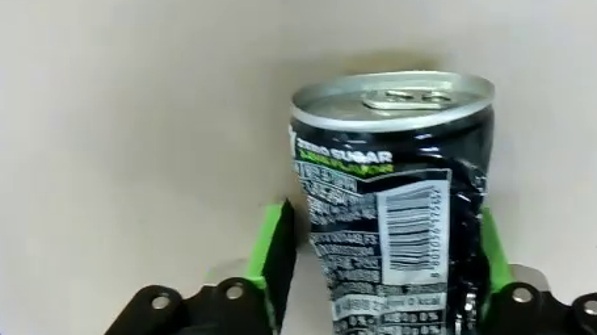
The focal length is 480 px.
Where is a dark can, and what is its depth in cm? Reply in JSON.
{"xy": [390, 147], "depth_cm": 10.5}
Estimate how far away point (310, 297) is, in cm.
16.7
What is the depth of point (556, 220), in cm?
15.8
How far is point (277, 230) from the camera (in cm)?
13.9
